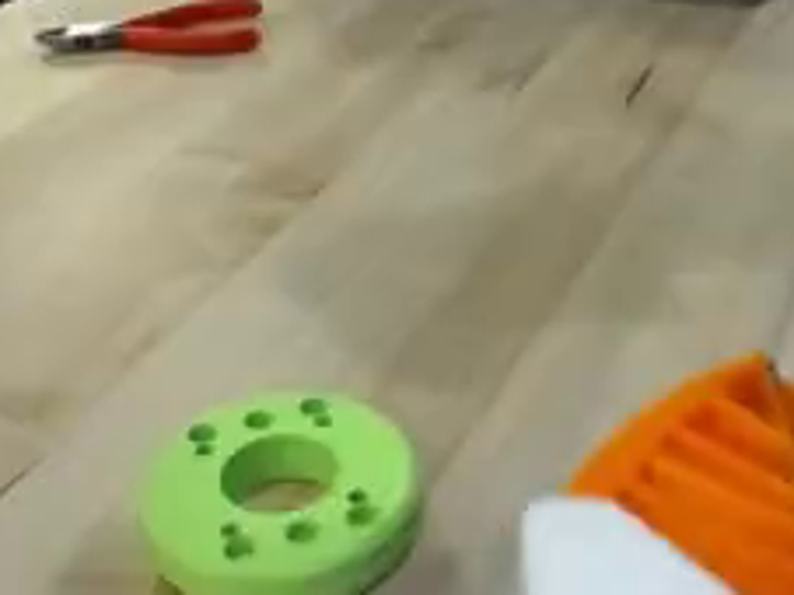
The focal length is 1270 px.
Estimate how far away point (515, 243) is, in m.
0.56
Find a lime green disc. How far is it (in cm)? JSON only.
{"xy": [281, 491], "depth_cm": 42.3}
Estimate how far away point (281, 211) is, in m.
0.59
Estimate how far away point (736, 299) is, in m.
0.52
